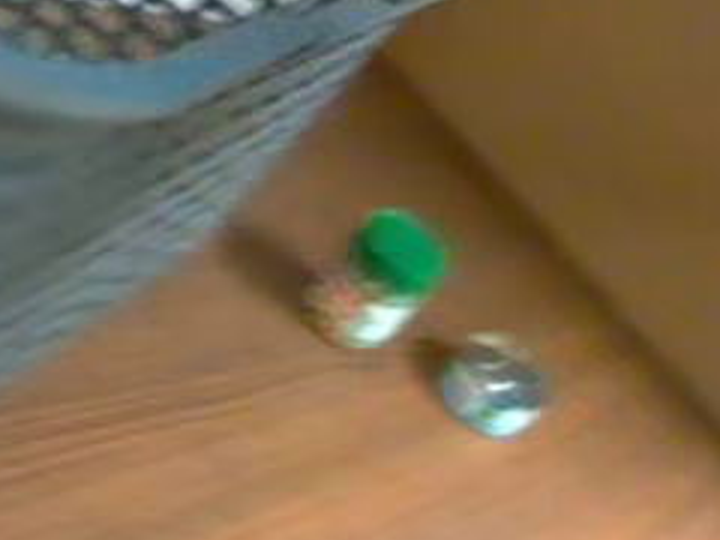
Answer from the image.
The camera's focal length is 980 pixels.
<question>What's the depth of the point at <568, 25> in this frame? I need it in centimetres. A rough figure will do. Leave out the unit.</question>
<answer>103</answer>
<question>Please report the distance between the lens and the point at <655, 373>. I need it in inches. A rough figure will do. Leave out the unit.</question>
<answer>39</answer>
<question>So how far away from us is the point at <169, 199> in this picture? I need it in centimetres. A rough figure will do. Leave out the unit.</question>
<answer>41</answer>
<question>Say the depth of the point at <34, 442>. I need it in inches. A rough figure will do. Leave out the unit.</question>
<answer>20</answer>
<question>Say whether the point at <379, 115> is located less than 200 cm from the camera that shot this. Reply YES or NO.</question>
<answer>YES</answer>
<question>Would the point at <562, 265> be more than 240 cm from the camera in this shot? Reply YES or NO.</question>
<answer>NO</answer>
